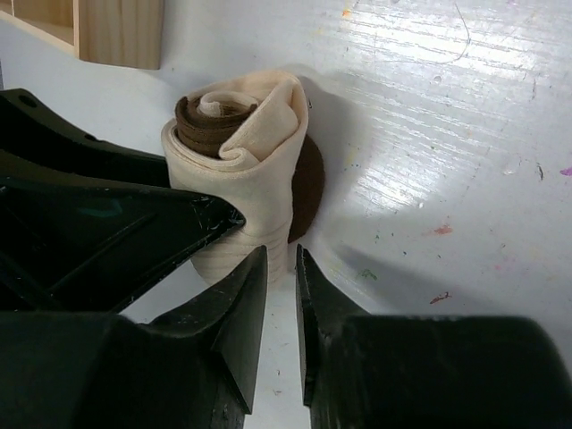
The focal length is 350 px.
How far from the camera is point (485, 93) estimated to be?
113 millimetres

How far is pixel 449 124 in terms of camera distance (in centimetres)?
12.1

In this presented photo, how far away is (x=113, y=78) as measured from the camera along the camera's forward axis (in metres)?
0.273

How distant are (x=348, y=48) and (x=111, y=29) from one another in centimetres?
14.3

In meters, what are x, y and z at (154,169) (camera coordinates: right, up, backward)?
(-0.069, 0.022, -0.174)

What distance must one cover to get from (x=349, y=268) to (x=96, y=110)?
0.269 metres

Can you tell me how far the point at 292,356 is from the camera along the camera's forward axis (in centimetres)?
19.7

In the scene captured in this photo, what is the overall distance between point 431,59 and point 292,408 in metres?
0.195

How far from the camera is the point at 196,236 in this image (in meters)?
0.151

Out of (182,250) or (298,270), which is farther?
(182,250)

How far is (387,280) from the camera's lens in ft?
0.488

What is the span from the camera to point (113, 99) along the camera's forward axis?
0.278 metres

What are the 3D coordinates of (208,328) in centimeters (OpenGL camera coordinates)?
(-1.6, -2.2, -6.7)

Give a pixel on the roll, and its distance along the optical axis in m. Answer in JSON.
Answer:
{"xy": [241, 152], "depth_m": 0.125}

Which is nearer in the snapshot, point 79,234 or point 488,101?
point 488,101

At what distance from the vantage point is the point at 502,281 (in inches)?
4.71

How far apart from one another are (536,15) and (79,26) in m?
0.208

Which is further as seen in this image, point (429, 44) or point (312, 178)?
point (312, 178)
